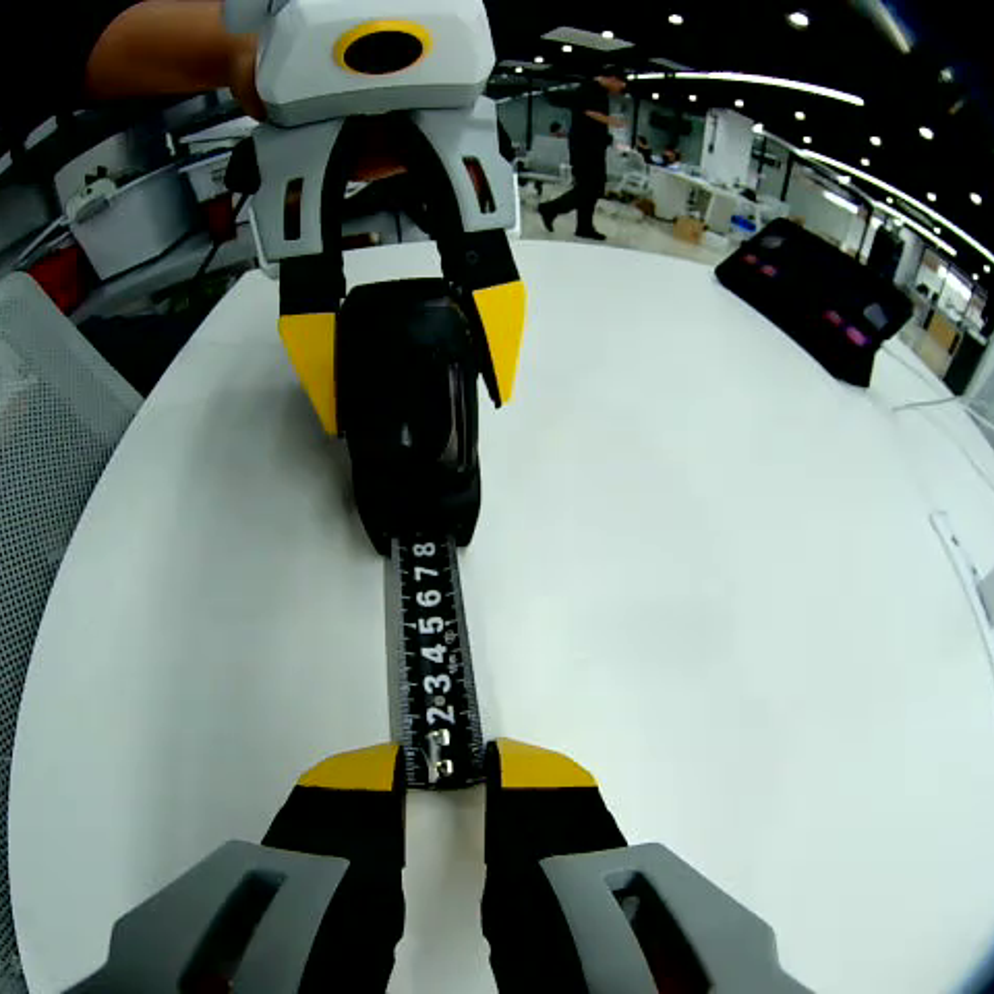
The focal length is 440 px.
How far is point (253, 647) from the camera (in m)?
0.145
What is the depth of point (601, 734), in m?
0.123
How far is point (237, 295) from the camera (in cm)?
36.8
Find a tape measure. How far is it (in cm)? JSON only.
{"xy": [437, 725], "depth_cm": 11.8}
